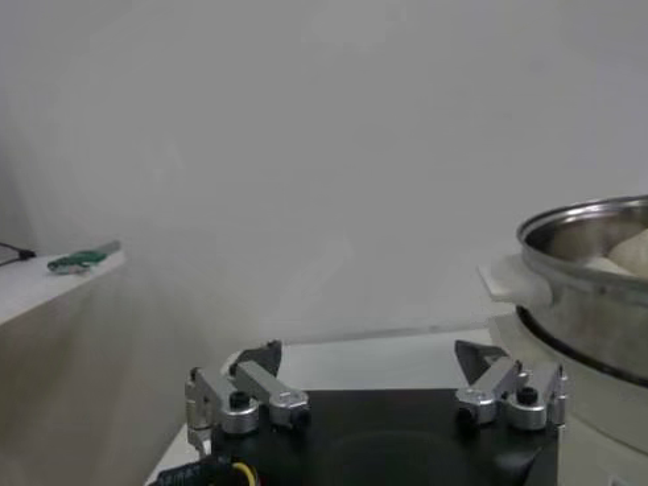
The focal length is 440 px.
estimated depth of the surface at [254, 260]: 0.717 meters
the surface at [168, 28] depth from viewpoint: 0.644 meters
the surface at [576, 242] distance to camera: 0.452 meters
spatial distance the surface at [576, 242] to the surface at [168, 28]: 0.619 meters
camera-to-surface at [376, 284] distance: 0.701 meters
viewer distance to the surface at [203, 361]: 0.774 meters
